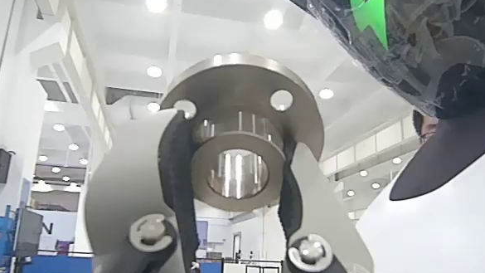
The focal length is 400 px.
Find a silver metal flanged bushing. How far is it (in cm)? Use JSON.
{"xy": [253, 108], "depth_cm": 12.0}
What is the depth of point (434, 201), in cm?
23.7
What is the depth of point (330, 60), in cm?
653.2
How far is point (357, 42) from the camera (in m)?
0.305
